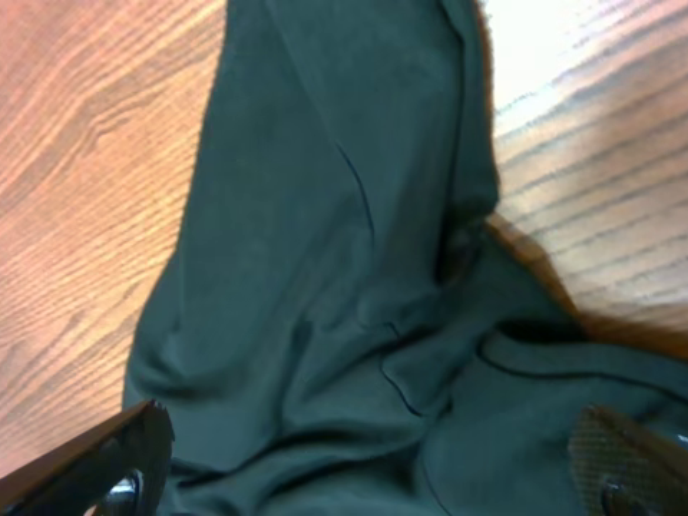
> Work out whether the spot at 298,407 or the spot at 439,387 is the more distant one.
the spot at 298,407
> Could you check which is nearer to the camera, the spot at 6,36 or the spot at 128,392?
the spot at 6,36
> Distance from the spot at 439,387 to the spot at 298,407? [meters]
0.088 m
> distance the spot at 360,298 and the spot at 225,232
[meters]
0.082 m
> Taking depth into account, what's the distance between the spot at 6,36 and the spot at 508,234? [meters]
0.295 m
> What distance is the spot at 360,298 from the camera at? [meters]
0.224 m
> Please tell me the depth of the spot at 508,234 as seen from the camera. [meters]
0.193 m
